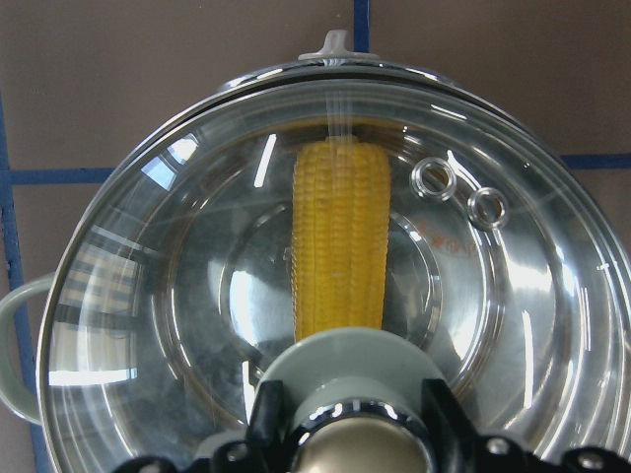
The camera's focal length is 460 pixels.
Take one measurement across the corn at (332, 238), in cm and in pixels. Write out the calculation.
Actual size ≈ 4.8 cm
Edges: (292, 238), (386, 240)
Size in pixels = √((386 - 292)² + (240 - 238)²) = 94 px
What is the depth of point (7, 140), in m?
0.30
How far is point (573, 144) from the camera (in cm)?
30.8
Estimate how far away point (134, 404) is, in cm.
21.5
